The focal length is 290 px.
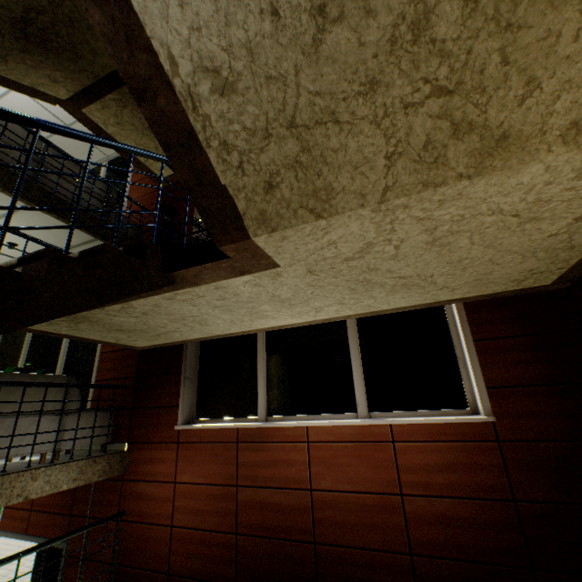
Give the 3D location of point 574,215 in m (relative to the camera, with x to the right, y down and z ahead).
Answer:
(1.74, -0.46, 1.79)

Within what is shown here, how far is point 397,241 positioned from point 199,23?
5.09 feet

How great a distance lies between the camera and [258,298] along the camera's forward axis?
290 cm

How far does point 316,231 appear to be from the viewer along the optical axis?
5.90ft

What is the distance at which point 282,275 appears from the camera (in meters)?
2.39

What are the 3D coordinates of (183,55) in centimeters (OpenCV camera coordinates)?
(-48, -106, 131)

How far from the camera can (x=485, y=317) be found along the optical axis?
3.27 meters

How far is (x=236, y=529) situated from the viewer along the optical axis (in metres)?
3.57

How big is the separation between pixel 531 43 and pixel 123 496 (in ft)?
20.1

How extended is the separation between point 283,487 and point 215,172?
142 inches

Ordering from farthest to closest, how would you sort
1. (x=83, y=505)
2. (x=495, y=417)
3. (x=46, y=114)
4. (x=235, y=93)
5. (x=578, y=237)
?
(x=46, y=114), (x=83, y=505), (x=495, y=417), (x=578, y=237), (x=235, y=93)

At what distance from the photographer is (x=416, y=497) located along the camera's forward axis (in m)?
3.00

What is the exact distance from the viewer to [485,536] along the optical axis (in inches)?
107

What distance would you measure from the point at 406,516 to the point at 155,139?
21.5 ft

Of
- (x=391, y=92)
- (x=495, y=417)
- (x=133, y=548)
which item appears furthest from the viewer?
(x=133, y=548)

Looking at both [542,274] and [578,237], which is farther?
[542,274]

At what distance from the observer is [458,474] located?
2934mm

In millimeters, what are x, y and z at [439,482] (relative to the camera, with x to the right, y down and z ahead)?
(1518, 1954, 2971)

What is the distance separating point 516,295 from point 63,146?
9806 millimetres

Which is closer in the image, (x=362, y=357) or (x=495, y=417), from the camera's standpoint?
(x=495, y=417)

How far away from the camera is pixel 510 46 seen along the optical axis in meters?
1.12

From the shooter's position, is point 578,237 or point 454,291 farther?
point 454,291

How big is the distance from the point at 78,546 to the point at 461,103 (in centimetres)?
678
